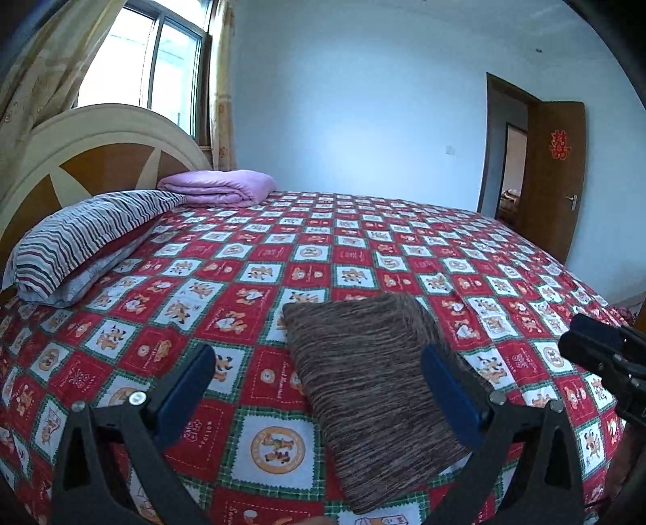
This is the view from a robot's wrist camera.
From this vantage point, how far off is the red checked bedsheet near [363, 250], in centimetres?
60.2 centimetres.
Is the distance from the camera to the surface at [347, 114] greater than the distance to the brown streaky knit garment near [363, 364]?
Yes.
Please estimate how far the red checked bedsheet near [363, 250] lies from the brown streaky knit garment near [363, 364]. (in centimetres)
39.0 centimetres.
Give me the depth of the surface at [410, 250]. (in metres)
0.643 metres.
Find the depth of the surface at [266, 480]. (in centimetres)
15.2 centimetres.
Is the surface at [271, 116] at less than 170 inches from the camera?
Yes.
